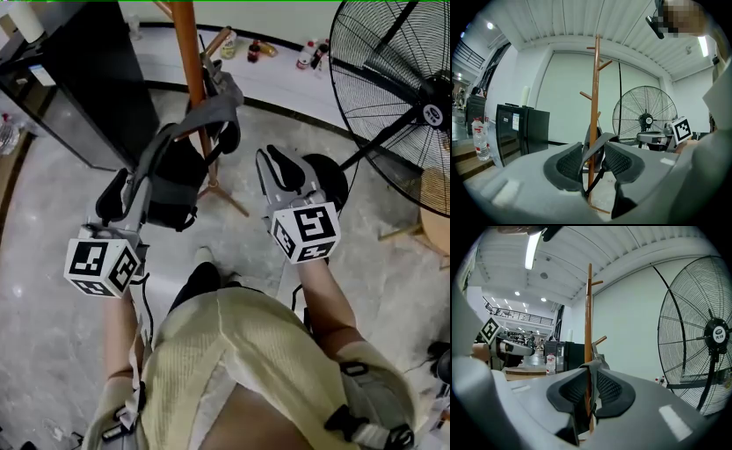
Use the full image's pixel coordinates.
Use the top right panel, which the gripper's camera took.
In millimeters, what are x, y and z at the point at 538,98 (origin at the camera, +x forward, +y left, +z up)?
(1081, 1063, 241)

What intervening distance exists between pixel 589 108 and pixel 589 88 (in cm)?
39.5

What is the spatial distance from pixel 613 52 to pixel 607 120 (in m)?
1.656

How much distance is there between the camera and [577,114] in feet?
3.906

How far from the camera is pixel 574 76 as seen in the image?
1244 mm

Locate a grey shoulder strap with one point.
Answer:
[599,143]

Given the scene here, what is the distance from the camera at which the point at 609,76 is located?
54.07 inches

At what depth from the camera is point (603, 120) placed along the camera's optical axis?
1.260 meters

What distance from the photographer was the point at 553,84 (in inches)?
45.43

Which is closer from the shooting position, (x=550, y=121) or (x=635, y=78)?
(x=550, y=121)

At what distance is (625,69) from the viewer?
148.8 cm

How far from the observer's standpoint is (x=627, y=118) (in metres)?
0.696

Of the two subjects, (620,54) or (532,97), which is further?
(620,54)

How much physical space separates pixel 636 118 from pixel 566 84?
1.296 metres

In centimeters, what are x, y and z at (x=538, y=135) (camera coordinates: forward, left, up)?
(46.0, 46.8, -21.8)

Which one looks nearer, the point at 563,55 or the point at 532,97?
the point at 532,97

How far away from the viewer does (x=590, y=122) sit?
1.217 metres

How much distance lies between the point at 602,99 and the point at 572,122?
74.5 cm
